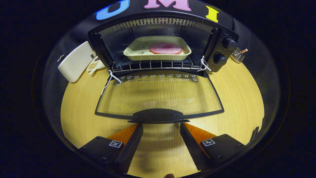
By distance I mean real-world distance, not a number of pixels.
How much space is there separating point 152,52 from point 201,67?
0.430ft

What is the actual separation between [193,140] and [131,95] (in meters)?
0.174

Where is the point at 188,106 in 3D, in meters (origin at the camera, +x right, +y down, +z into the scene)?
(0.066, 0.038, 0.177)

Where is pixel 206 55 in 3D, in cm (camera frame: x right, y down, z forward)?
(11.6, -10.6, 15.7)

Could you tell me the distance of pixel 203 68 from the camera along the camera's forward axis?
7.05 inches

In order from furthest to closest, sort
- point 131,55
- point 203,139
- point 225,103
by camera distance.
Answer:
point 225,103 > point 131,55 > point 203,139

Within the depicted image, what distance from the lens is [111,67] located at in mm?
186

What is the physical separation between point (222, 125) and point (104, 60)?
14.54 inches

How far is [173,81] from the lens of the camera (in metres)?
0.214

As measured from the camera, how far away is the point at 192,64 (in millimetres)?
181

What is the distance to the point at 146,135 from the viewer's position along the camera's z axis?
5.81 inches

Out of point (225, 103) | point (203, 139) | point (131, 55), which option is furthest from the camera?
point (225, 103)

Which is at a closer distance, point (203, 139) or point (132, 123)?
point (203, 139)

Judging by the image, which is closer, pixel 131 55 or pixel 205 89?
pixel 131 55

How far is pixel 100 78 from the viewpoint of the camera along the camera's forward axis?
23.0cm

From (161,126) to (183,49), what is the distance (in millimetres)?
210

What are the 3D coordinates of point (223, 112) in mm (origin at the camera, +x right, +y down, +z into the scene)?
(174, 63, 164)

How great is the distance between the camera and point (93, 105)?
180 millimetres

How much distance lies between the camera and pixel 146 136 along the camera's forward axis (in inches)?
5.77

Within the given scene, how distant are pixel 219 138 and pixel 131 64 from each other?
9.39 inches

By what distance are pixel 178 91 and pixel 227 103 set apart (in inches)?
6.36

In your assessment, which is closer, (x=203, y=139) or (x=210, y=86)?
(x=203, y=139)

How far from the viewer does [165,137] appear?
0.144 m
